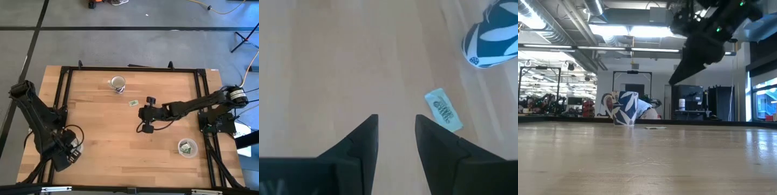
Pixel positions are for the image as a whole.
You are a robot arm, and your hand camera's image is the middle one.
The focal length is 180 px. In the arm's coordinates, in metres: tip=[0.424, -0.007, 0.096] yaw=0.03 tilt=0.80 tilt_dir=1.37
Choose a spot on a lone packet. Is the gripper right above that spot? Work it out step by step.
Lone packet: at (443, 109)
Going straight down, the gripper lands at: (366, 148)
Offset right in the image ≈ 0.104 m
Offset up in the image ≈ 0.054 m
Image right, in the arm's axes = (cos(yaw), sin(yaw)) = (cos(0.03), sin(0.03)) = (1.000, 0.030)
Image up, in the arm's axes = (-sin(yaw), cos(yaw)) = (-0.030, 1.000)
Move = offset right × image right + offset up × image up = 0.104 × (1.000, 0.030) + 0.054 × (-0.030, 1.000) = (0.102, 0.057) m
Target = tip + move = (0.424, -0.007) + (0.102, 0.057) = (0.526, 0.050) m
Distance to move = √(0.102² + 0.057²) = 0.117 m
Lined up (within 0.02 m)? 0.117 ≥ 0.02, so no
